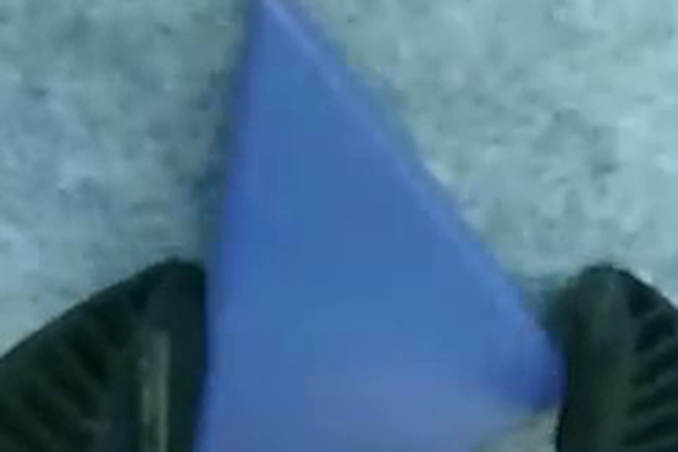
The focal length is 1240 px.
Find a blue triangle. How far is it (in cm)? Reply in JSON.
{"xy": [373, 343], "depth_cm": 10.5}
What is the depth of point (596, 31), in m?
0.110
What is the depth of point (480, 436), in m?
0.109
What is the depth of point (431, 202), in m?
0.105
